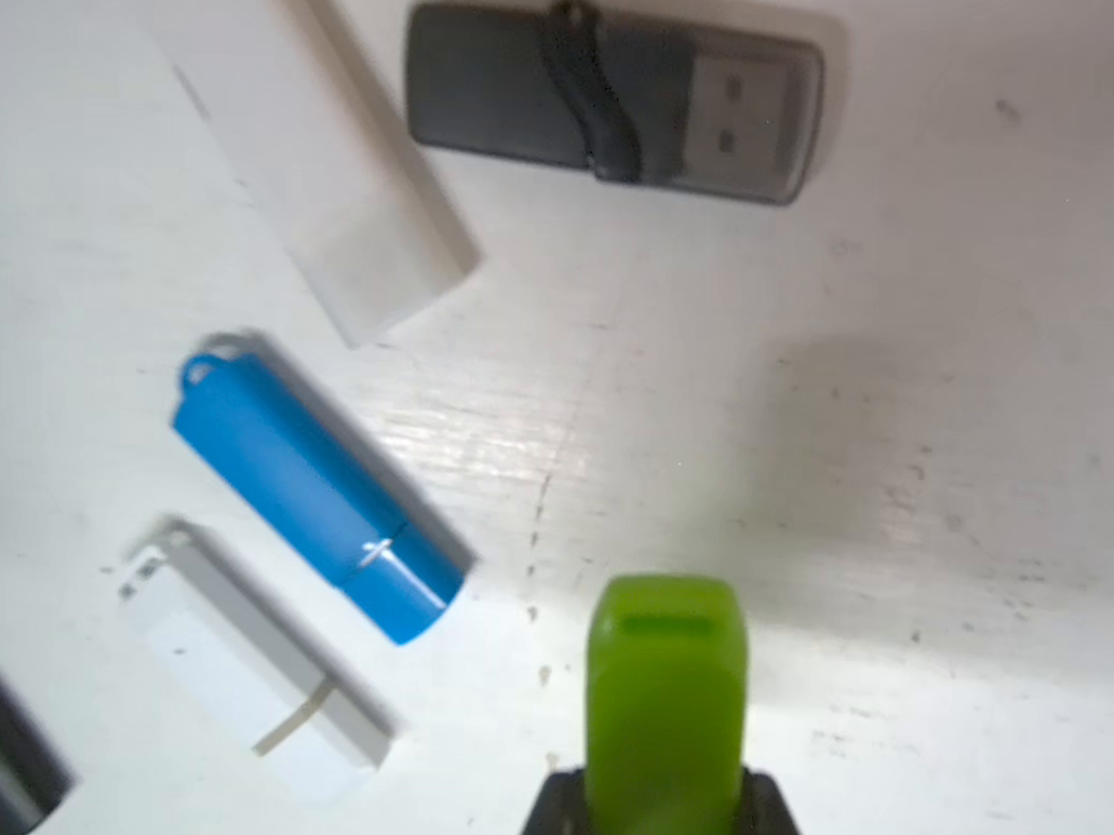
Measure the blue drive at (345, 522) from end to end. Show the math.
Real size ≈ 5.4 cm
Endpoints: (186, 364), (439, 616)
Size in pixels = √((439 − 186)² + (616 − 364)²) = 357 px
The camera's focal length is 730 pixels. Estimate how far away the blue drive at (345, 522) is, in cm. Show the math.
Depth = focal length × real size ÷ size in pixels = 730 × 5.4 ÷ 357 = 11.0 cm
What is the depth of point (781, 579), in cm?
12.0
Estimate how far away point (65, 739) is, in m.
0.146
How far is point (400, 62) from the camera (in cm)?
10.0
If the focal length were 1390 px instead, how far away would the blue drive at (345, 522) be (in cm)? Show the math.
Depth = focal length × real size ÷ size in pixels = 1390 × 5.4 ÷ 357 = 21.0 cm
